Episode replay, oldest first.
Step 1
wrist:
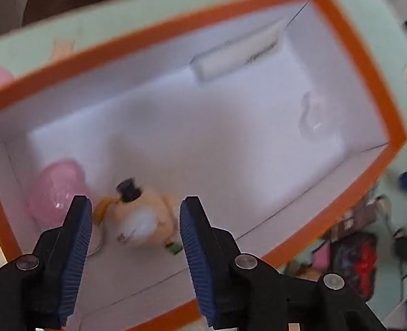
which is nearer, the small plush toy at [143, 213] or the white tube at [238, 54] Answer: the small plush toy
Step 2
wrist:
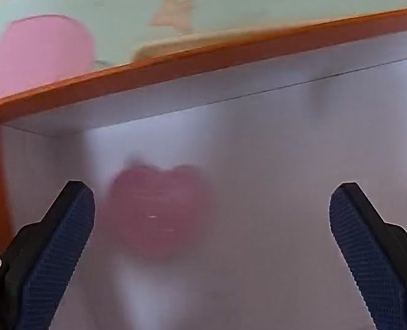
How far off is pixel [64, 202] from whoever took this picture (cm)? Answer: 10.3 cm
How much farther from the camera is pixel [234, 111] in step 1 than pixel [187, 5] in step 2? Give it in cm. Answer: 4.3 cm
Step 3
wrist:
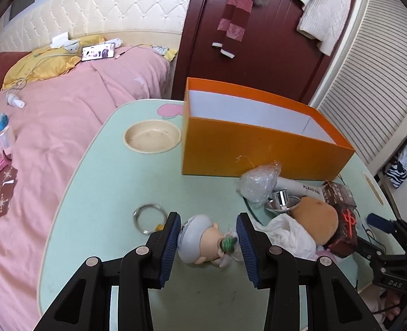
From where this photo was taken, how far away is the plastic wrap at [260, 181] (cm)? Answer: 15.0 cm
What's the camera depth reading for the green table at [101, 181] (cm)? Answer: 15.5 cm
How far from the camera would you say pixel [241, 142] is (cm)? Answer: 15.4 cm
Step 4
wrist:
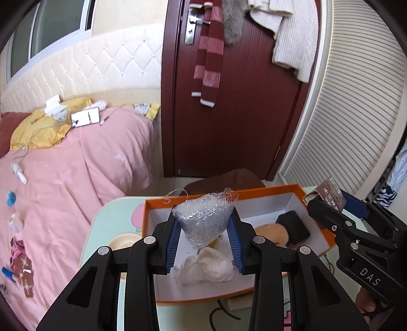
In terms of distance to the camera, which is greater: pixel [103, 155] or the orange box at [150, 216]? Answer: pixel [103, 155]
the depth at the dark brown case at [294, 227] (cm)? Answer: 20.4 cm
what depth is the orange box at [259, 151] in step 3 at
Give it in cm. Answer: 16.3 cm
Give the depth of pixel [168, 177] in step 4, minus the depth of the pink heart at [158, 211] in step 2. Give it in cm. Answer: 88.9 cm
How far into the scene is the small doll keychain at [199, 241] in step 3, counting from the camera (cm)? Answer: 9.8 cm
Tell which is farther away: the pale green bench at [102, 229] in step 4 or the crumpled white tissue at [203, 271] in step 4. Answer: the pale green bench
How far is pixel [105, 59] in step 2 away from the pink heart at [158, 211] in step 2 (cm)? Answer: 7.4 cm
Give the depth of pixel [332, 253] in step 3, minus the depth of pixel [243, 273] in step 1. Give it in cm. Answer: 5.3 cm
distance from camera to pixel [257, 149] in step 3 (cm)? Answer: 16.1 cm
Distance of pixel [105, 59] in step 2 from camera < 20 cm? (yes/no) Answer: yes
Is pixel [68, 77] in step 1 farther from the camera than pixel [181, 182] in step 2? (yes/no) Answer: no
